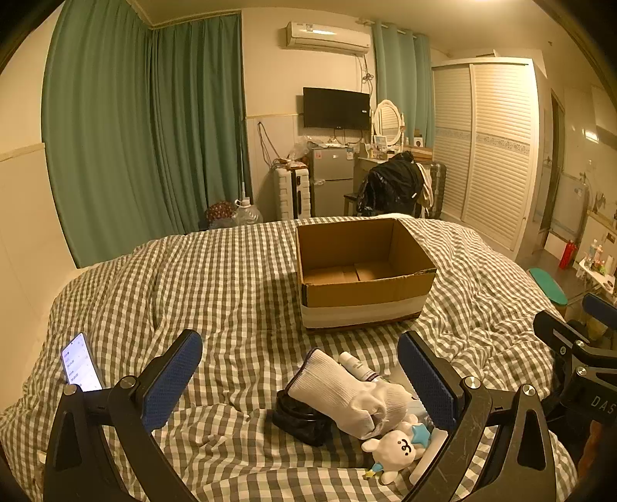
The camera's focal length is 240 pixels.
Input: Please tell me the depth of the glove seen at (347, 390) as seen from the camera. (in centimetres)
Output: 20.7 centimetres from the camera.
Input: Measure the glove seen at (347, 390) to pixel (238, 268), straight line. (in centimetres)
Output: That's roughly 40.5 centimetres.
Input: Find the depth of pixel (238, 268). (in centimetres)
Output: Approximately 54.5 centimetres.
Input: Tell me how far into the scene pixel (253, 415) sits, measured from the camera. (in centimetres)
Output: 24.8 centimetres, roughly.
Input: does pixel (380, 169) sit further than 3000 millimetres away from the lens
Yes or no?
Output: no
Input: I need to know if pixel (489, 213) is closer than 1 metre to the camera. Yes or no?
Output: no
